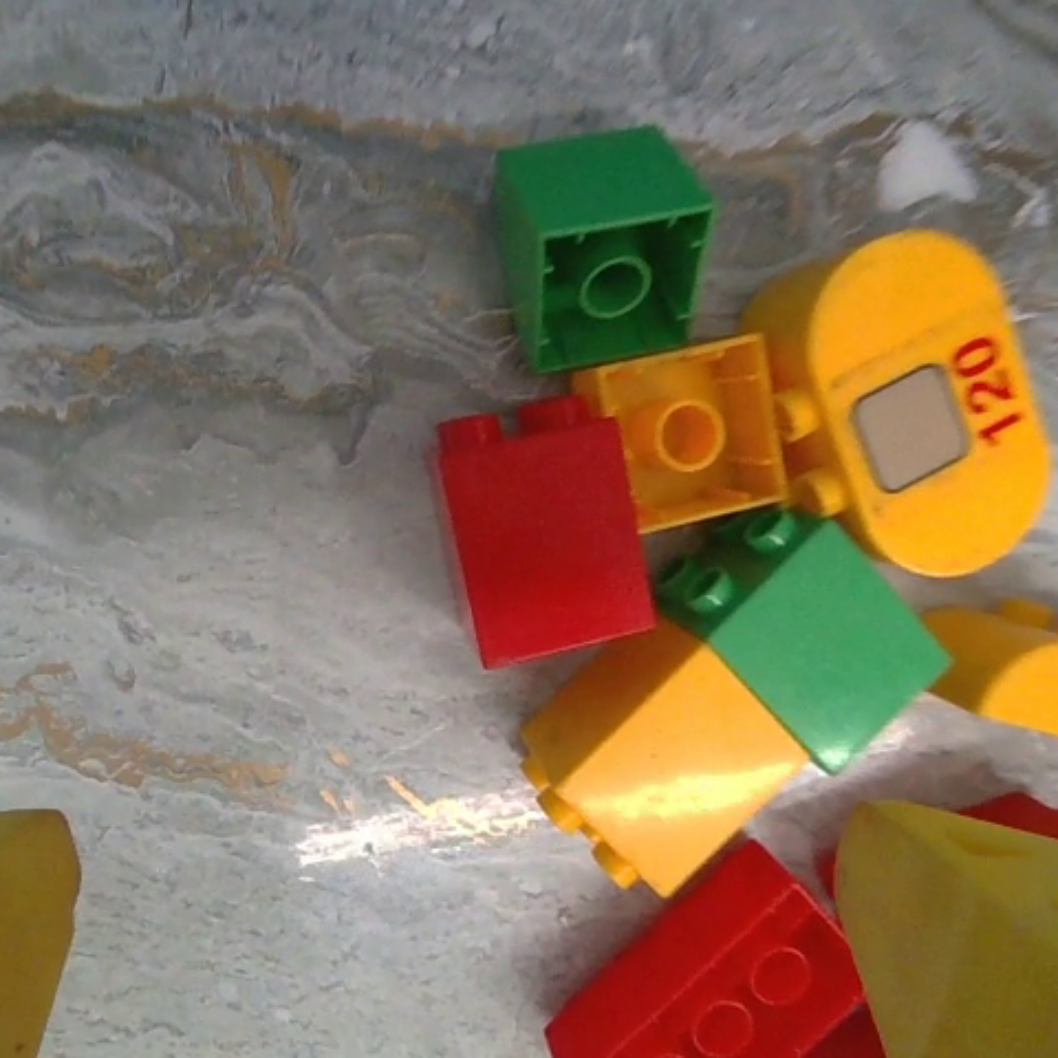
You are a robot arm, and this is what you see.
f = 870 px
Which sideways nudge to the red lego near (541, 512) is the risky one with the small green brick near (779, 594) nearby, right or left from the camera's view? Answer: right
Suppose a caption reads 'the red lego near (541, 512) appears on the right side of the small green brick near (779, 594)'. Is the caption correct? Answer: no
